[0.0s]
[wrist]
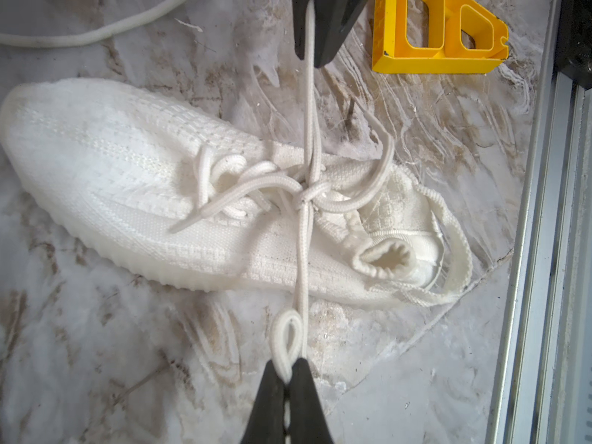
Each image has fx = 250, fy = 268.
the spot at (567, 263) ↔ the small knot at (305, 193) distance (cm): 30.3
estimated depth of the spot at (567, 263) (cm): 24.9
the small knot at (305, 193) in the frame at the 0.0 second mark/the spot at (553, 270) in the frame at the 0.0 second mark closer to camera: small knot at (305, 193) in the frame at the 0.0 second mark
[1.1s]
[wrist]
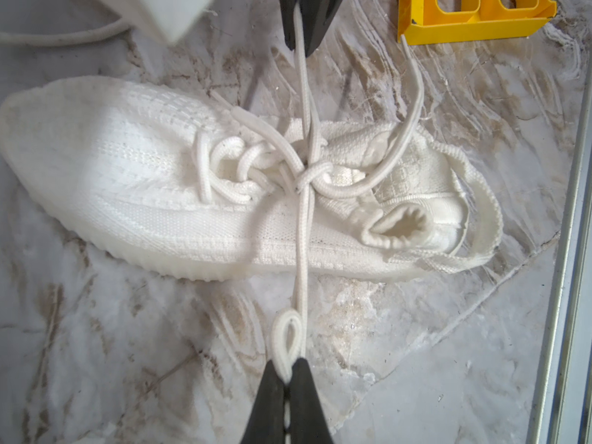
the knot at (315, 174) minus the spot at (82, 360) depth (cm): -2.8
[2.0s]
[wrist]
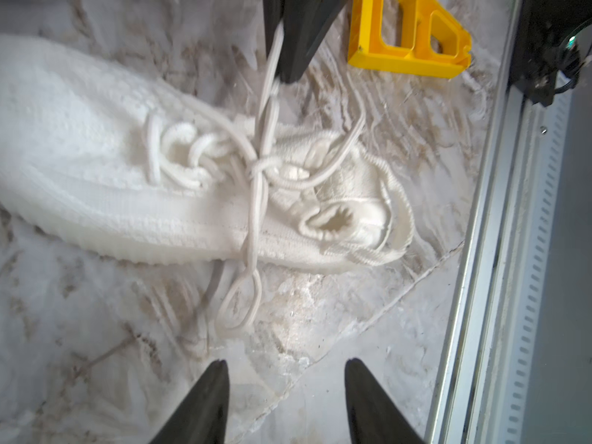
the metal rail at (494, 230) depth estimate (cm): 27.7
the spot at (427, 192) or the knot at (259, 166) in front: knot at (259, 166)
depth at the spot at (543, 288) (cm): 30.3
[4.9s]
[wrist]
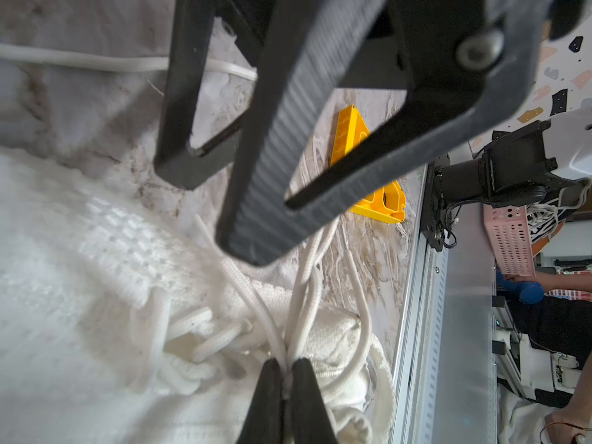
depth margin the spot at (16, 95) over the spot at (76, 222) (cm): 2.4
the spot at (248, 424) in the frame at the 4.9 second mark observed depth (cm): 6.3
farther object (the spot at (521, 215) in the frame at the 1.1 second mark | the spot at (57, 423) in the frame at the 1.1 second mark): spot at (521, 215) in the frame at the 1.1 second mark
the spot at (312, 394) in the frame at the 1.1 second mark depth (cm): 7.3
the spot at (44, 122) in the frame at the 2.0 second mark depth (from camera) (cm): 10.6
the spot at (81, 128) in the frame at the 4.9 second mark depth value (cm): 10.5
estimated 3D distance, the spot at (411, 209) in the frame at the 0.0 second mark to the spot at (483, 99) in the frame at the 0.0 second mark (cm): 20.0
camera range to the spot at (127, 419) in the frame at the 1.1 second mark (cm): 13.1
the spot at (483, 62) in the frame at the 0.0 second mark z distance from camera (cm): 22.5
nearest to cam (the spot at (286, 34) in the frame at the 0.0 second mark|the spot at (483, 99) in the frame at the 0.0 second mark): spot at (286, 34) in the frame at the 0.0 second mark
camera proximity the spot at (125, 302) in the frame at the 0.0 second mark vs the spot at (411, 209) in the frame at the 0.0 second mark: spot at (411, 209) in the frame at the 0.0 second mark
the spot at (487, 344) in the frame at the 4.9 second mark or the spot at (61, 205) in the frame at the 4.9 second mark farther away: spot at (487, 344) in the frame at the 4.9 second mark
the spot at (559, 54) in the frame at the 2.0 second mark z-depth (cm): 30.1
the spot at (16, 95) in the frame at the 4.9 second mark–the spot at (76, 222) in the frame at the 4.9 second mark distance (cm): 6.7
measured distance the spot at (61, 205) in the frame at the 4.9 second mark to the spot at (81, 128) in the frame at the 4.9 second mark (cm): 5.6
